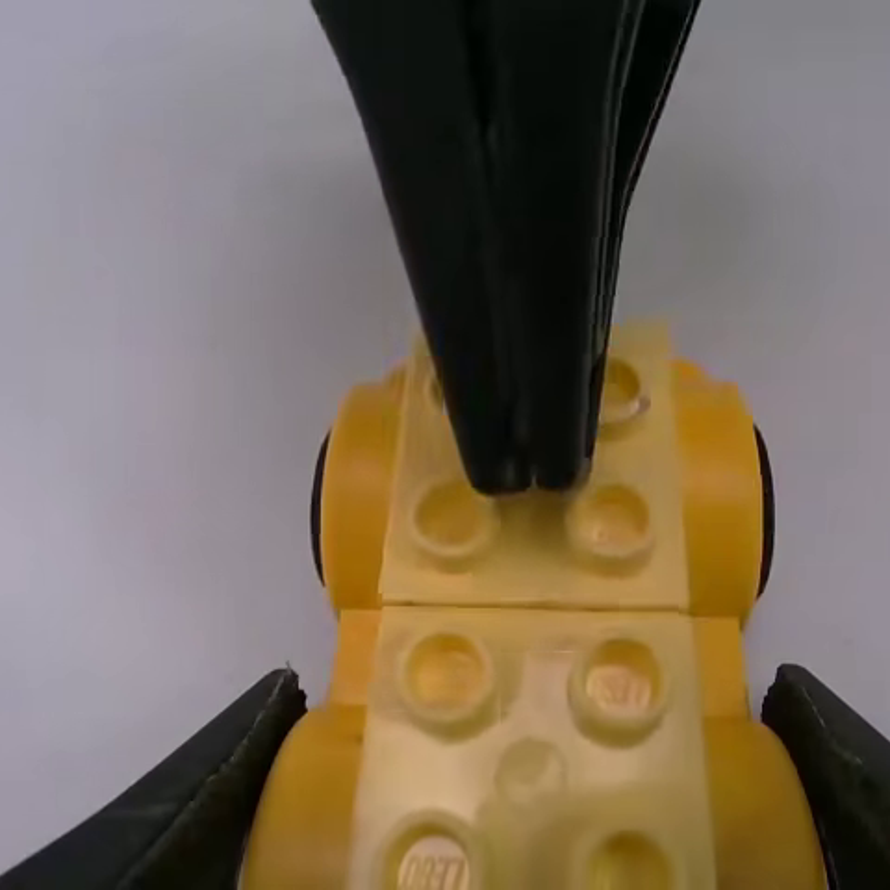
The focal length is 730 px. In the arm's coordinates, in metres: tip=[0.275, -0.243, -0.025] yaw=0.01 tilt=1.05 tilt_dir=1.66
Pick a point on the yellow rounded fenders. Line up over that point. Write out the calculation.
Yellow rounded fenders: pixel (306, 809)
Where the gripper would land: (520, 714)
Error right in the image ≈ -0.016 m
Error up in the image ≈ -0.014 m
Image right, in the arm's axes = (cos(yaw), sin(yaw)) = (cos(0.01), sin(0.01)) = (1.000, 0.010)
Image up, in the arm's axes = (-sin(yaw), cos(yaw)) = (-0.010, 1.000)
Move = error right × image right + error up × image up = -0.016 × (1.000, 0.010) + (-0.014) × (-0.010, 1.000) = (-0.016, -0.014) m
Goal = tip + move = (0.275, -0.243) + (-0.016, -0.014) = (0.259, -0.257) m
Length of the move = √((-0.016)² + (-0.014)²) = 0.021 m
Lined up before the move (within 0.02 m)? 0.021 ≥ 0.02, so no
